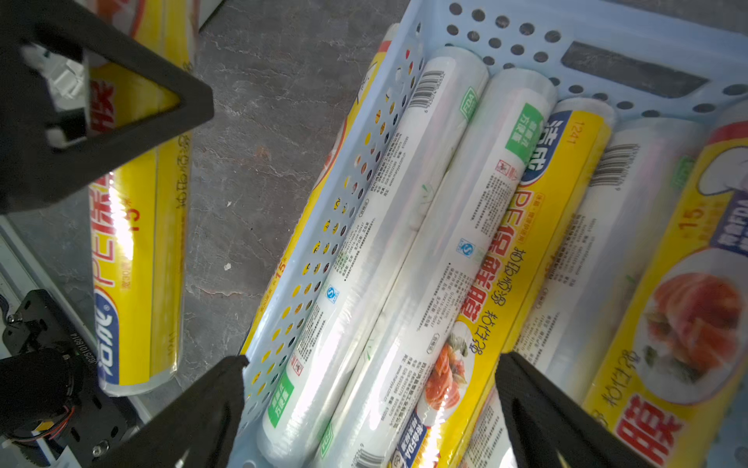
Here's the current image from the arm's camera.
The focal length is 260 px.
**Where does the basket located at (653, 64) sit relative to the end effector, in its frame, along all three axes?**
right 15.3 cm / up 9.8 cm / forward 10.2 cm

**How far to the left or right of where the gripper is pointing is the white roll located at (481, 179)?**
right 7.3 cm

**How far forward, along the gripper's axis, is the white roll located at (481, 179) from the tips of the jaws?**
10.5 cm

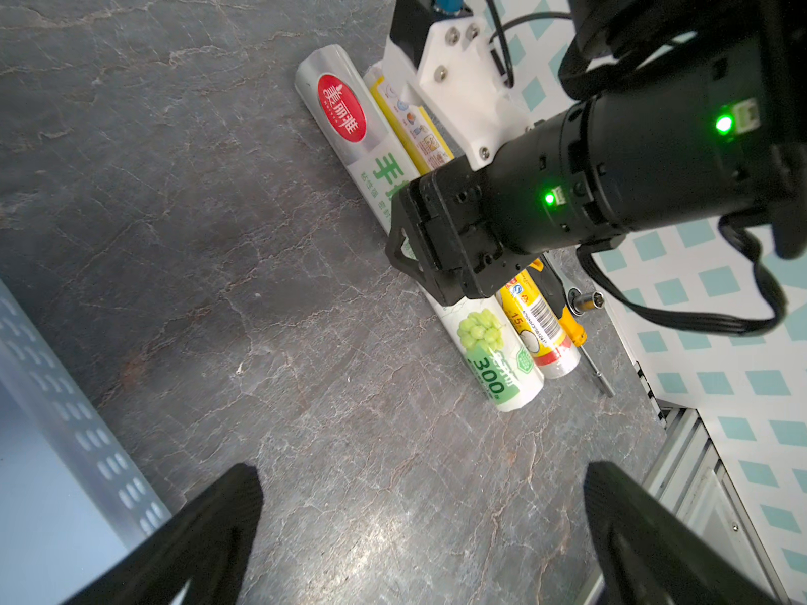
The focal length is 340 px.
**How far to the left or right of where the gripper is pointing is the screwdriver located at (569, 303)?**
right 16.1 cm

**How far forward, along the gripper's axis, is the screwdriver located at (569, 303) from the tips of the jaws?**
25.2 cm

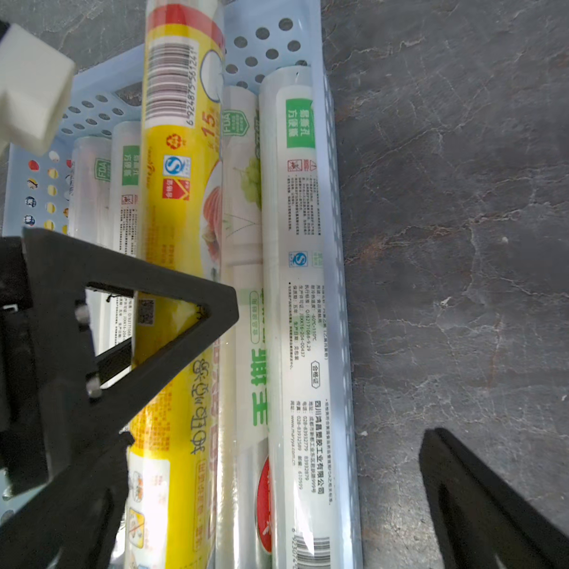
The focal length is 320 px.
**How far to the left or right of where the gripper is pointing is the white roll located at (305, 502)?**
right 1.7 cm

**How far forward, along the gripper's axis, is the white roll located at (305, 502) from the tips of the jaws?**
4.0 cm

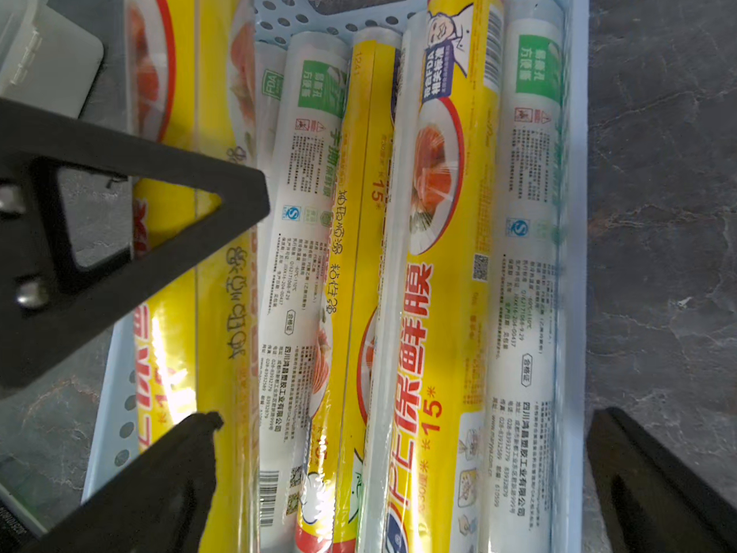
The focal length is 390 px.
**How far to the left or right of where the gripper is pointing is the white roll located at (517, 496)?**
right 5.1 cm

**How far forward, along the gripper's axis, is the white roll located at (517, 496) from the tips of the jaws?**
4.1 cm

